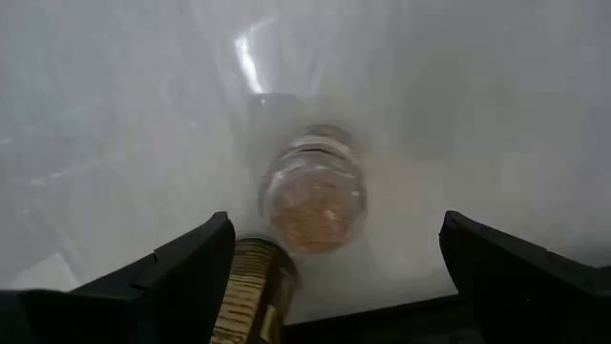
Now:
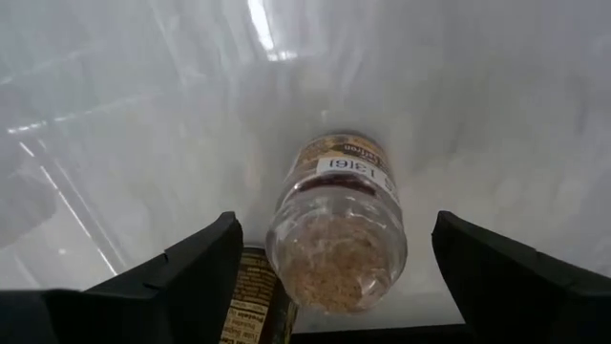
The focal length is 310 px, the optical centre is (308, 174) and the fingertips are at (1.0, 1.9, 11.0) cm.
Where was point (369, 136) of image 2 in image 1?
[345, 130]
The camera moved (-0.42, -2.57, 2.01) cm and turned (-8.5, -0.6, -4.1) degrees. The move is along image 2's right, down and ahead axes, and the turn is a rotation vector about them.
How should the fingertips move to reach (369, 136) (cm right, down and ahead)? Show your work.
Same point in image 1: (345, 130)
Lens distortion: small
Corrected for the turn = (345, 130) rotated by (8.5, 0.6, 4.1) degrees = (354, 85)
Disparity in y = 85 - 136 = -51 px
Pixels from centre = 85 - 174 = -89 px
Depth = (focal length * move down - pixels from centre * move ahead) / disparity = (310 * (-2.57) - (-89) * 2.01) / (-51) = (-796.7 - (-178.89)) / (-51) = -617.81 / (-51) = 12.1 cm
Right of the camera = (x - centre x) * depth / focal length = (369 - 308) * 12.1 / 310 = 2.4 cm
Down from the camera = (y - centre y) * depth / focal length = (136 - 174) * 12.1 / 310 = -1.5 cm
Offset = (right, down, depth) - fingertips = (2.4, -1.5, 12.1) - (1.0, 1.9, 11.0) = (1.4, -3.4, 1.1) cm
Between the fingers? no
